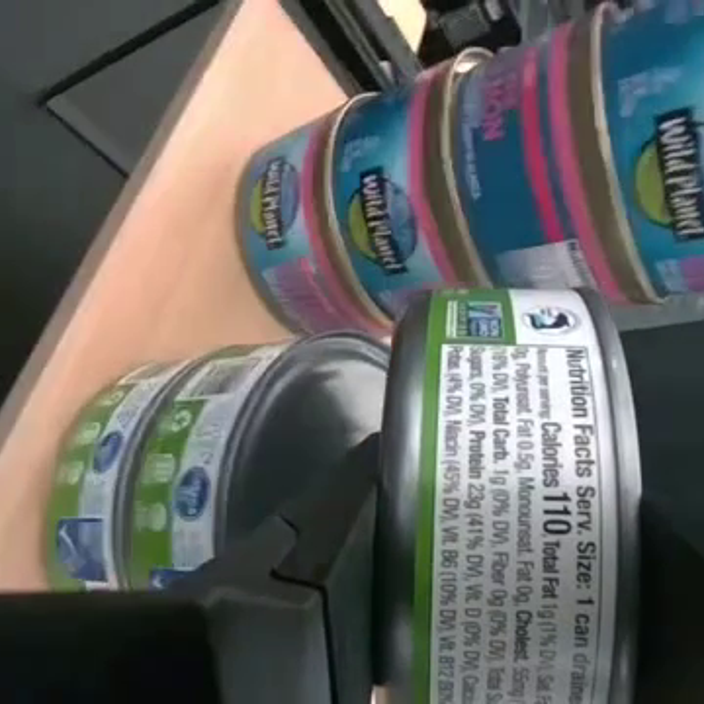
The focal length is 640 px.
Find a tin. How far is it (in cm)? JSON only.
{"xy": [507, 558], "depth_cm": 8.1}
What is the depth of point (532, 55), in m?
0.16
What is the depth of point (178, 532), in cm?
11.9
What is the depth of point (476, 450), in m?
0.09
